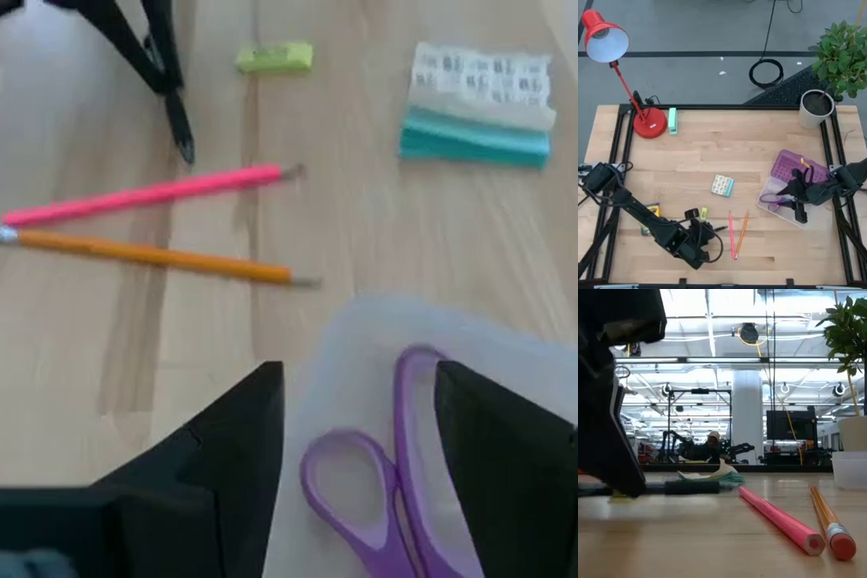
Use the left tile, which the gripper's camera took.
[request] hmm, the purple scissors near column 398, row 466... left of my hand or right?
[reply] Right
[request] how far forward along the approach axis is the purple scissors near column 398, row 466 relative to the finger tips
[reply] 6.7 centimetres
